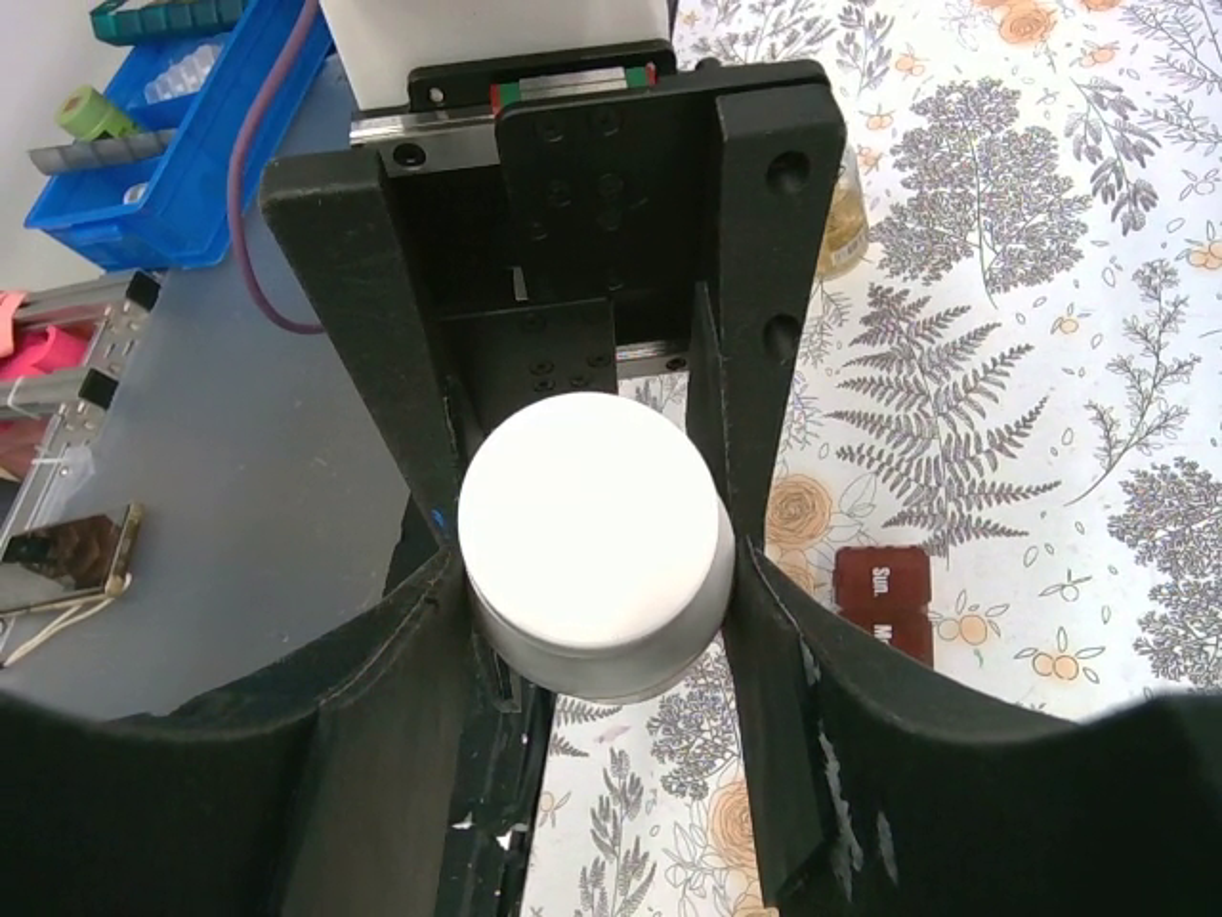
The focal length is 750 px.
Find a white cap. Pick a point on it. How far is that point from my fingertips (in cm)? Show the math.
Where the fingertips would meet: at (604, 563), depth: about 14.9 cm
White cap: at (596, 539), depth: about 10.9 cm
Ahead = object depth - fingertip depth = 10.9 - 14.9 = -4.0 cm
Right of the fingertips: about -0.1 cm
Down from the fingertips: about -0.9 cm
Total distance = sqrt(ahead^2 + right^2 + down^2) = sqrt((-4.0)^2 + (-0.1)^2 + (-0.9)^2) = 4.1 cm
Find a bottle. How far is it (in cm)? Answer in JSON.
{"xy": [846, 234], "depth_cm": 39.4}
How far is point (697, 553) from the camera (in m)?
0.109
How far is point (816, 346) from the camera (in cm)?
40.9
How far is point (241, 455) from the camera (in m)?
0.575
